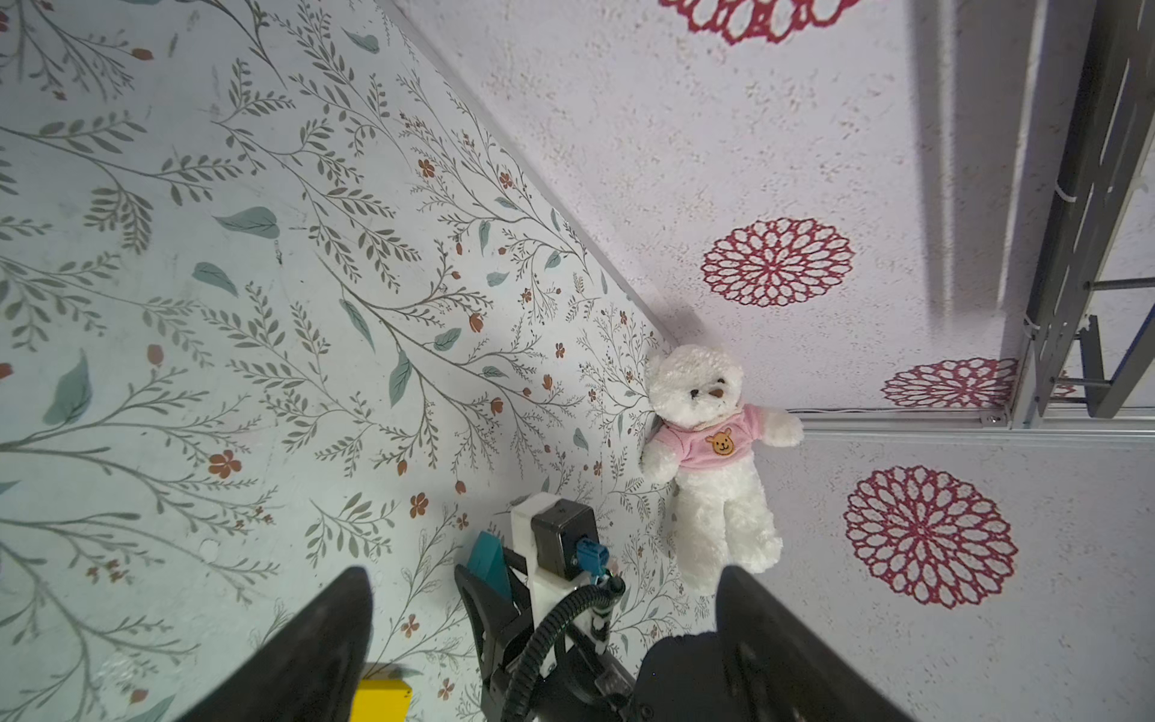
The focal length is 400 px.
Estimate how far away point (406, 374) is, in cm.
31.6
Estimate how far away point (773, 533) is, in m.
0.569
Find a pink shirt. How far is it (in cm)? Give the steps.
Position in the image: (719, 444)
Edges: (672, 450), (762, 429)
Span in the image = sqrt((762 - 672)**2 + (450 - 429)**2) = 92 px
Physical span ~ 13.2 cm
Depth = focal length * physical span / span in the image = 400 * 13.2 / 92 = 57.4 cm
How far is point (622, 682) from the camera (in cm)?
24.8
